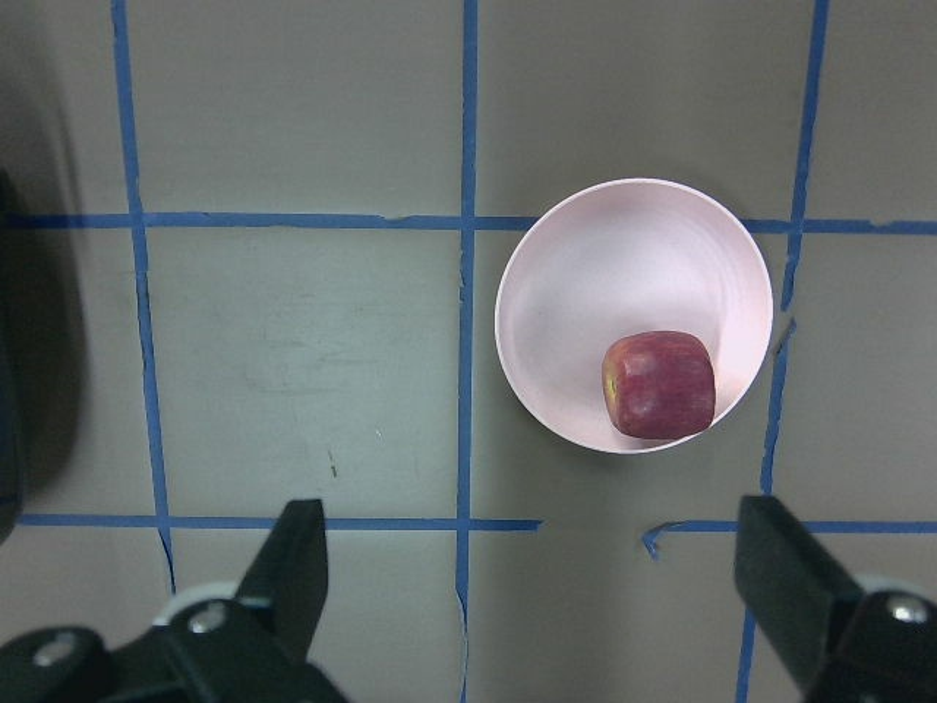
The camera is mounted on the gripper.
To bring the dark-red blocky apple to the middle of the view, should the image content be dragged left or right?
left

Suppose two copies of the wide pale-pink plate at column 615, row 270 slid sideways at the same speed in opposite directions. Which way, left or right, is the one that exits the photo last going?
left

